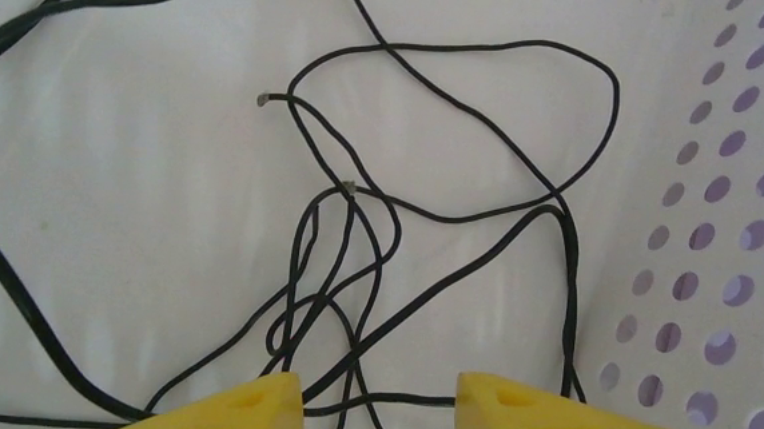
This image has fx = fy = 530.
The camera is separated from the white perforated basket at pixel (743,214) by 5 in.
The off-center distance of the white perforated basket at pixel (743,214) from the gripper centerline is 4 in to the right.
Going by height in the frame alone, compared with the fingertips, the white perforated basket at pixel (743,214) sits higher.
